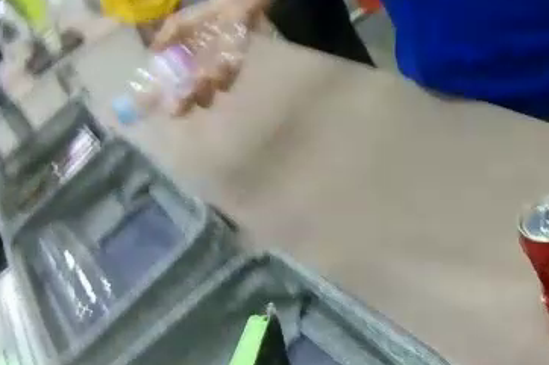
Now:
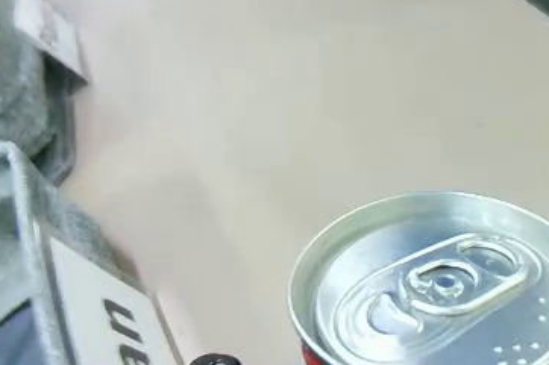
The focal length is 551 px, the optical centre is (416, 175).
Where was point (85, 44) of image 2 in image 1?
[218, 204]
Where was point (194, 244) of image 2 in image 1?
[388, 289]
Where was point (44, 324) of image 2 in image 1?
[365, 314]
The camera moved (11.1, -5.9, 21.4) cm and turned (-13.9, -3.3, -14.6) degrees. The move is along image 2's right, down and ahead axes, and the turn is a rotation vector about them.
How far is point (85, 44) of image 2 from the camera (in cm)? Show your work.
Match in image 1: (218, 204)
Lens distortion: too large to triangulate
Estimated depth ≈ 42.5 cm
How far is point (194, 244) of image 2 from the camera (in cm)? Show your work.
Match in image 1: (388, 289)
Lens distortion: too large to triangulate
Estimated depth ≈ 27.7 cm
